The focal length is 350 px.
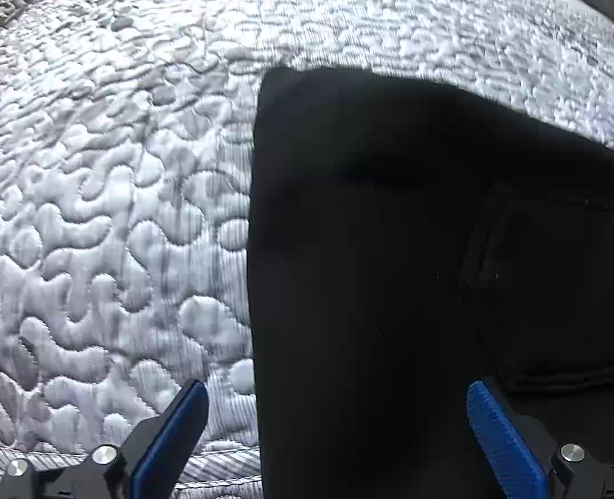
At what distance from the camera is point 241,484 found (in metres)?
0.125

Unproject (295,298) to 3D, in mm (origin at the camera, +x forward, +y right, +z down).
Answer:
(122, -4, 17)

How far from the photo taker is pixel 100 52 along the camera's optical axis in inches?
8.98

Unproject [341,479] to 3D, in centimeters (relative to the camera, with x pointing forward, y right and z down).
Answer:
(9.9, 1.0, 7.7)

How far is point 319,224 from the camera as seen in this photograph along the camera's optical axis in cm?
12.8

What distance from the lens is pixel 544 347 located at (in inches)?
4.52

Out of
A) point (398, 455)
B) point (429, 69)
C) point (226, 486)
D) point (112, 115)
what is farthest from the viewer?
point (429, 69)

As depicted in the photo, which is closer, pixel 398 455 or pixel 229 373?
pixel 398 455

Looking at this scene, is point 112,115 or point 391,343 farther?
point 112,115

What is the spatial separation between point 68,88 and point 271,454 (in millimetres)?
286

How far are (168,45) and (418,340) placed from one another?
0.269m

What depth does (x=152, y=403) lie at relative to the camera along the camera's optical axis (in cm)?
13.5

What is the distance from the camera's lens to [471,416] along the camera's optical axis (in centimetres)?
9.5

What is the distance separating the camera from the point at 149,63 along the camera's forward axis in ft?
0.711

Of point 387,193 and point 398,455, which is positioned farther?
point 387,193

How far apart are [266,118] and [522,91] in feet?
0.792

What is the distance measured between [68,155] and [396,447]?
0.235 metres

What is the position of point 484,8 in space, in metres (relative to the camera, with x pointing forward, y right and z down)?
(0.331, 0.216, -0.321)

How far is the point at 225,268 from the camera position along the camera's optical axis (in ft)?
0.518

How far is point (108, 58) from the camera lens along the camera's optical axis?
223mm

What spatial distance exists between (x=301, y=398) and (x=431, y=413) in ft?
0.152

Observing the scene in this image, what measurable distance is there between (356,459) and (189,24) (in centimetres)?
32.4

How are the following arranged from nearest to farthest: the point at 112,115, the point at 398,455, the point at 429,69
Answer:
1. the point at 398,455
2. the point at 112,115
3. the point at 429,69
